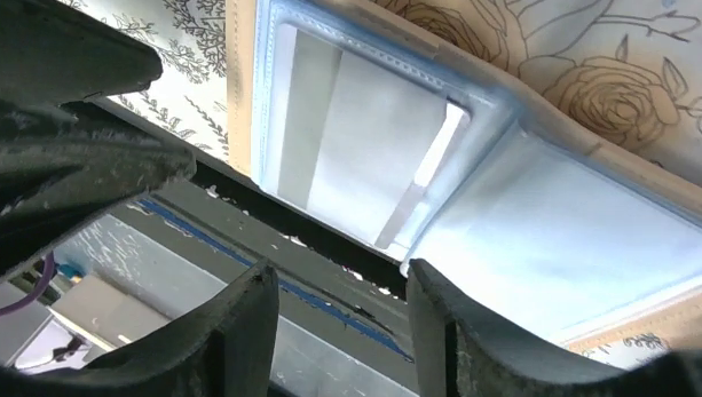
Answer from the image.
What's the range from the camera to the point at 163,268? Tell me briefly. The z-distance from the camera to the point at 163,268 is 41.3 centimetres.
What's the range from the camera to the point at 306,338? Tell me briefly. The z-distance from the camera to the point at 306,338 is 36.4 centimetres.
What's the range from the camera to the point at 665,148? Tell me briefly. The z-distance from the camera to the point at 665,148 is 11.3 centimetres.
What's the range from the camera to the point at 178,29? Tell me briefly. The z-distance from the camera to the point at 178,29 is 16.6 centimetres.
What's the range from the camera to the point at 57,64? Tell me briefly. The z-distance from the camera to the point at 57,64 is 14.4 centimetres.
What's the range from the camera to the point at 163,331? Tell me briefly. The z-distance from the camera to the point at 163,331 is 9.1 centimetres.
